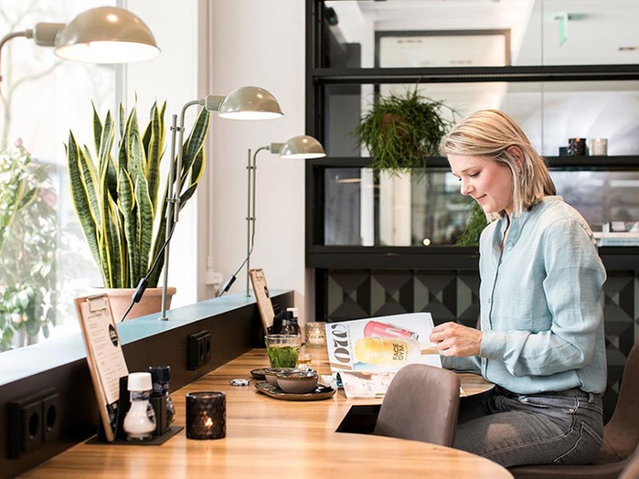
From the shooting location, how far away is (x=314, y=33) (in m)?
4.55

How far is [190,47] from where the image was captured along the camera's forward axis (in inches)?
170

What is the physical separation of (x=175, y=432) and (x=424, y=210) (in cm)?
293

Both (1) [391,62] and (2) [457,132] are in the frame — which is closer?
(2) [457,132]

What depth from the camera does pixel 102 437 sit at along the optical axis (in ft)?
5.69

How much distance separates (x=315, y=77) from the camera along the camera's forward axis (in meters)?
4.53

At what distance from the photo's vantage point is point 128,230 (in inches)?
139

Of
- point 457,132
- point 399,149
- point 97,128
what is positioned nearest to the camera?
point 457,132

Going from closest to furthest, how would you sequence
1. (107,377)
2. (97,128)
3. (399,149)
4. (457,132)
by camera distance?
(107,377)
(457,132)
(97,128)
(399,149)

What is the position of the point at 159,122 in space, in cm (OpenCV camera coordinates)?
(-69, -51, 367)

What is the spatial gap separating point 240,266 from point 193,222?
0.38 meters

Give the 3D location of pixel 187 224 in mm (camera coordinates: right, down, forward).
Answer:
(-668, -77, 4323)

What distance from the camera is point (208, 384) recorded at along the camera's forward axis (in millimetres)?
2482

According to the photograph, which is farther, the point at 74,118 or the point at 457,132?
the point at 74,118

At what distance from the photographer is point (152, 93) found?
4.37 meters

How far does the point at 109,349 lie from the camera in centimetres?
178

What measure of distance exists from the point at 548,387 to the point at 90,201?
209 cm

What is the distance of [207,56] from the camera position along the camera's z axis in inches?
177

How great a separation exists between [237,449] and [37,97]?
8.28ft

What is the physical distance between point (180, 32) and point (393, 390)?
9.00 feet

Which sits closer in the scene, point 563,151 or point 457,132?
point 457,132

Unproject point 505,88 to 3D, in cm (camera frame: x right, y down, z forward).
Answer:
(99, -81, 454)

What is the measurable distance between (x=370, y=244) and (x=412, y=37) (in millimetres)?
1143
